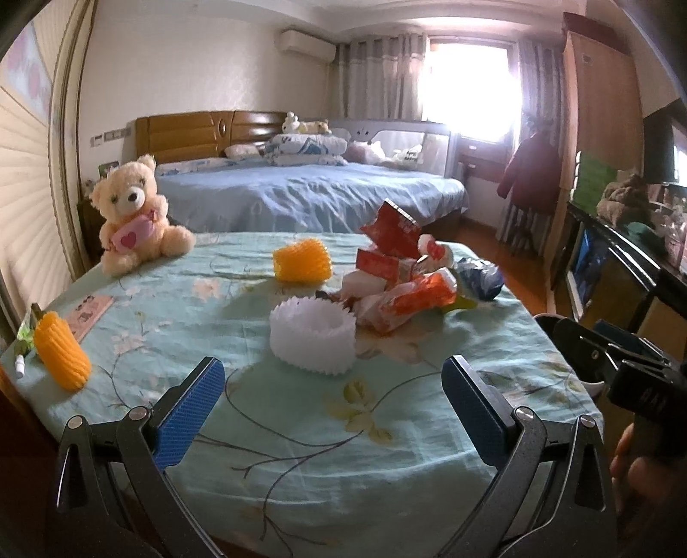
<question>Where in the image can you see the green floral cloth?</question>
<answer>column 300, row 429</answer>
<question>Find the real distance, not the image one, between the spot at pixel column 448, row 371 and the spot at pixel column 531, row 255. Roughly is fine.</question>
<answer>The segment joining the spot at pixel column 448, row 371 and the spot at pixel column 531, row 255 has a length of 266 cm.</answer>
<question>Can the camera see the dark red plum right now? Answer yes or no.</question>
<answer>No.</answer>
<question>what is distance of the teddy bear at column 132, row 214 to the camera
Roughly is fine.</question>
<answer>The estimated depth of the teddy bear at column 132, row 214 from the camera is 36 cm.</answer>
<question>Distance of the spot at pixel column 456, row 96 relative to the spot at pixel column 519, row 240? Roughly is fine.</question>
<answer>Measured in 3D, the distance from the spot at pixel column 519, row 240 to the spot at pixel column 456, row 96 is 169 cm.</answer>
